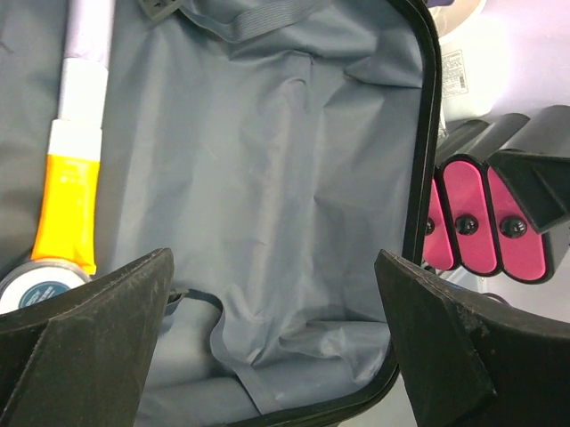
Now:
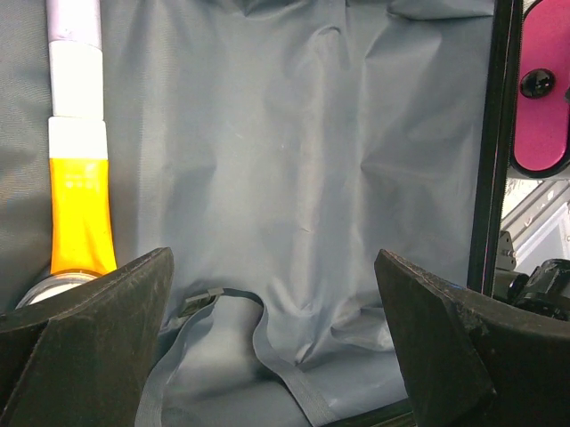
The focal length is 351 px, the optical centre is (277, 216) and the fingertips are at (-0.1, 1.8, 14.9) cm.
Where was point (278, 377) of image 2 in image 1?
[232, 372]
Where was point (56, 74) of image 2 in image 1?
[67, 84]
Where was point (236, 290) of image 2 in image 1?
[199, 291]
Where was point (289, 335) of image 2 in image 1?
[242, 339]
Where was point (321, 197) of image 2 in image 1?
[280, 217]
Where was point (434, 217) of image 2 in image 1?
[371, 244]
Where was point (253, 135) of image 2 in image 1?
[226, 158]
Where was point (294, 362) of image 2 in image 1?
[245, 363]
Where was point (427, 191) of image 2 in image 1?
[366, 221]
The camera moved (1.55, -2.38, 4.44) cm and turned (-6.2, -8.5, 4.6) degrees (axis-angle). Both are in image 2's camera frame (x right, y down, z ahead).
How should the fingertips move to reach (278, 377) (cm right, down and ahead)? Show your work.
In image 1: (232, 372)
Lens distortion: small
With the camera's turn undone = (232, 372) rotated by (6.2, 8.5, -4.6) degrees = (296, 329)
Disparity in y = 329 - 377 = -48 px
Pixels from centre = 329 - 216 = 113 px
Depth = (focal length × move down - pixels from centre × move ahead) / disparity = (351 × (-2.38) - 113 × 4.44) / (-48) = (-835.38 - 501.72) / (-48) = -1337.1 / (-48) = 27.9 cm
Right of the camera = (x - centre x) × depth / focal length = (278 - 277) × 27.9 / 351 = 0.1 cm
Down from the camera = (y - centre y) × depth / focal length = (377 - 216) × 27.9 / 351 = 12.8 cm
From the fingertips = (right, down, depth) - fingertips = (0.1, 12.8, 27.9) - (-0.1, 1.8, 14.9) = (0.2, 11.0, 13.0) cm
Between the fingers? no
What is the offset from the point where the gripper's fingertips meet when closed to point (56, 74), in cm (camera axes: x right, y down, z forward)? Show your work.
In image 1: (67, 84)
Lens distortion: small
With the camera's turn undone = (67, 84) rotated by (6.2, 8.5, -4.6) degrees = (114, 66)
Disparity in x = 114 - 56 = 58 px
Pixels from centre = 114 - 277 = -163 px
Depth = (focal length × move right - pixels from centre × move ahead) / disparity = (351 × 1.55 - (-163) × 4.44) / 58 = (544.05 - (-723.72)) / 58 = 1267.77 / 58 = 21.9 cm
Right of the camera ≈ -14.1 cm
Down from the camera ≈ -9.0 cm
From the fingertips = (right, down, depth) - fingertips = (-14.1, -9.0, 21.9) - (-0.1, 1.8, 14.9) = (-14.0, -10.8, 7.0) cm
Between the fingers? no
